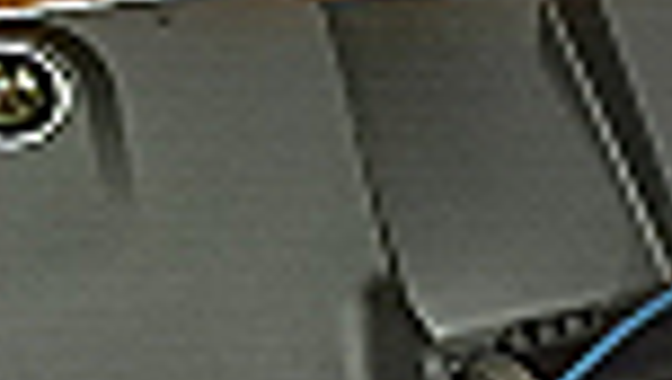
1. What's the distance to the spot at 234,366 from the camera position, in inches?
Approx. 16.0 inches.
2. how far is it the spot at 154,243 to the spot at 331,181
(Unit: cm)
Approx. 9.6 centimeters.
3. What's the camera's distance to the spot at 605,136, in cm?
Approx. 52.6 centimeters.
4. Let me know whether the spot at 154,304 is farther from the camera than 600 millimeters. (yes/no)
No.
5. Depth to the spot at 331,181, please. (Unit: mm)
Approx. 438 millimeters.
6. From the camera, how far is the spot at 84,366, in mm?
Approx. 400 millimeters.
